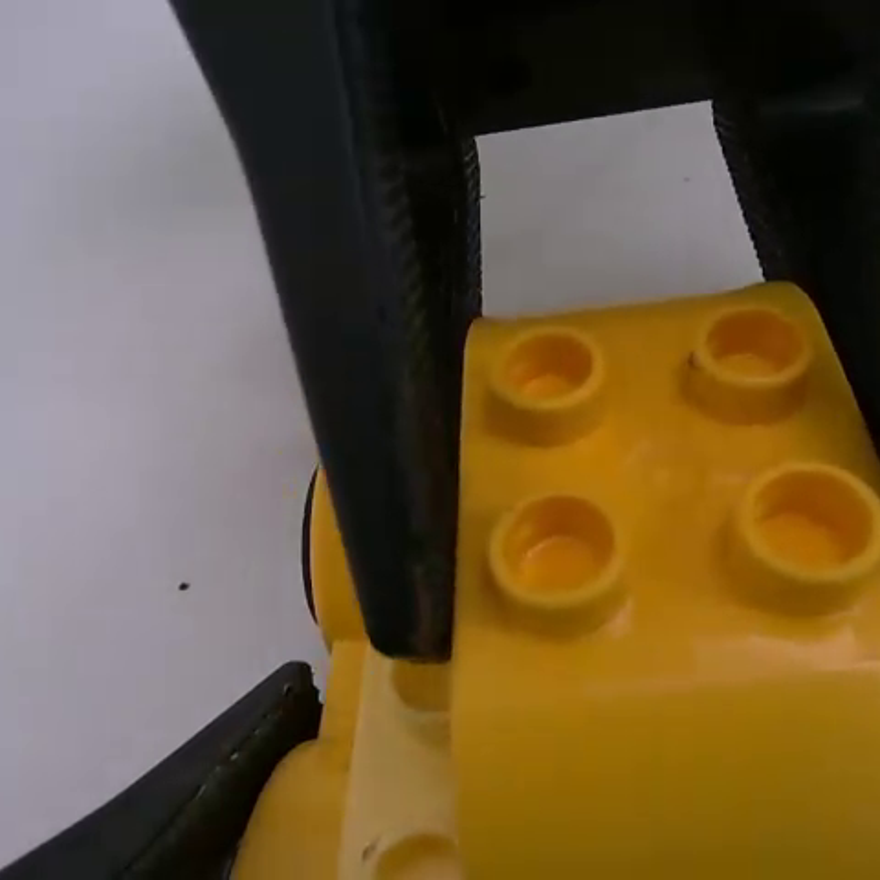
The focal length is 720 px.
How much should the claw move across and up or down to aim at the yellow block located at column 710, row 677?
right by 11 millimetres; up by 40 millimetres
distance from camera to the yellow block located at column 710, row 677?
45 millimetres
